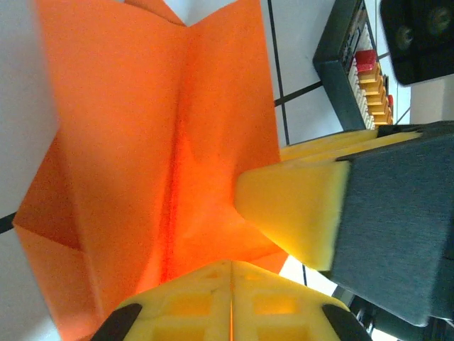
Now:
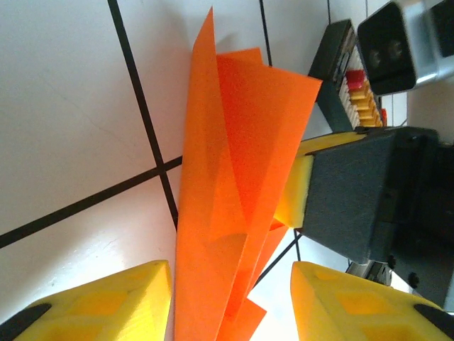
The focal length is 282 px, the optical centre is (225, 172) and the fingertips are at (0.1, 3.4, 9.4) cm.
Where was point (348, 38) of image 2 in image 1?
[359, 15]
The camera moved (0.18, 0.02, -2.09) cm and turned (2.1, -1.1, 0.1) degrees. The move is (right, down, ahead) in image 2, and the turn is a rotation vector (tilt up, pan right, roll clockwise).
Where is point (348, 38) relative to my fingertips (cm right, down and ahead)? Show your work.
Match in image 1: (359, 15)
Lens distortion: small
Corrected for the turn = (359, 15) rotated by (-2.1, 1.1, -0.1) degrees = (363, 27)
Disparity in x = 363 - 348 = 15 px
Pixels from centre = 363 - 225 = 138 px
Depth = (focal length * move right - pixels from centre * move ahead) / disparity = (282 * 0.18 - 138 * (-2.09)) / 15 = (50.76 - (-288.42)) / 15 = 339.18 / 15 = 22.6 cm
Right of the camera: about 10.0 cm
Down from the camera: about -10.8 cm
Offset = (right, down, depth) - fingertips = (10.0, -10.8, 22.6) - (0.1, 3.4, 9.4) = (9.9, -14.2, 13.2) cm
Would the fingertips close on that exact spot? no
